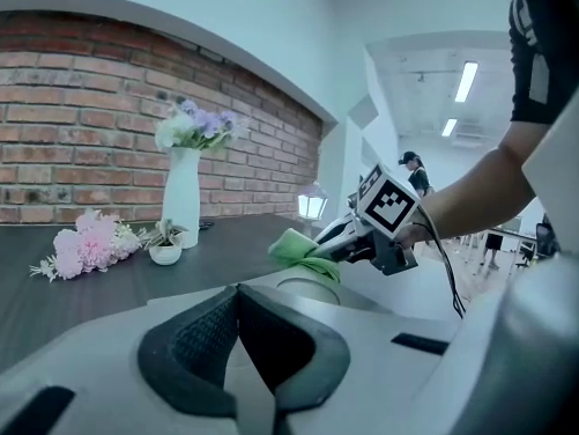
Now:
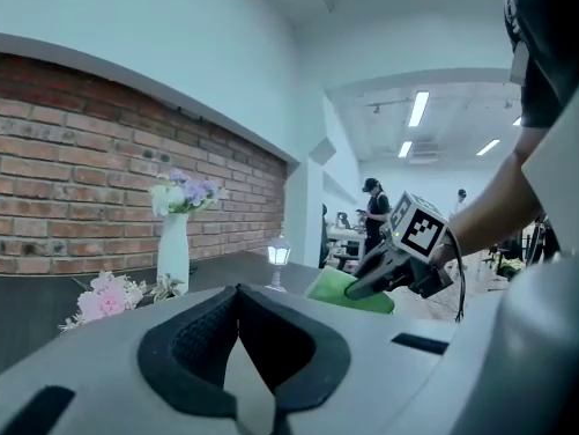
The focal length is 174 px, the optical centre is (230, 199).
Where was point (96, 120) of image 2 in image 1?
[106, 62]
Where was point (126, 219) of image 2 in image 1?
[136, 165]
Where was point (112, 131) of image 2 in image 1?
[123, 71]
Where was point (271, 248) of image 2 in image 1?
[302, 197]
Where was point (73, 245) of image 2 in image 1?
[77, 192]
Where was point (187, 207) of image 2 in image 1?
[198, 141]
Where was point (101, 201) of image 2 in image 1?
[108, 145]
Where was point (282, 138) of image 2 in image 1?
[318, 90]
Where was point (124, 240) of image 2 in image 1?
[133, 188]
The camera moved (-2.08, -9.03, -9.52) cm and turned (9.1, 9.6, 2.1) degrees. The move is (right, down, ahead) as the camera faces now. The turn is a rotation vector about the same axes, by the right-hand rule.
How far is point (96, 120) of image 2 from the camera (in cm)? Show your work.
Match in image 1: (106, 62)
Lens distortion: too large to triangulate
Estimated depth: about 48.3 cm
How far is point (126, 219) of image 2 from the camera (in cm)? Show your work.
Match in image 1: (136, 165)
Lens distortion: too large to triangulate
Estimated depth: about 57.4 cm
